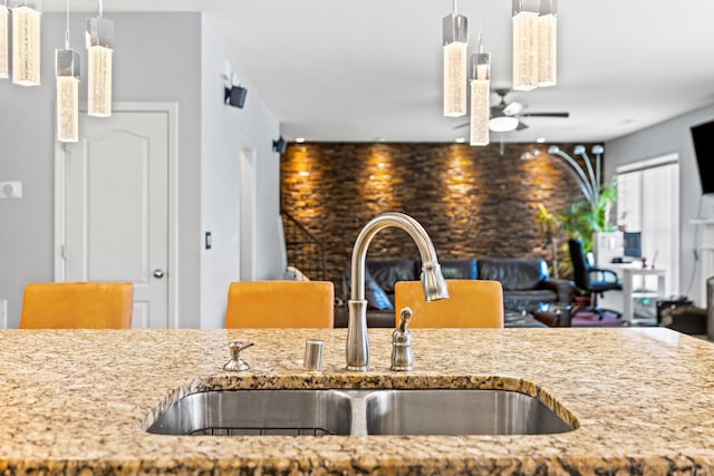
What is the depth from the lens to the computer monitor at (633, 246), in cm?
833.6
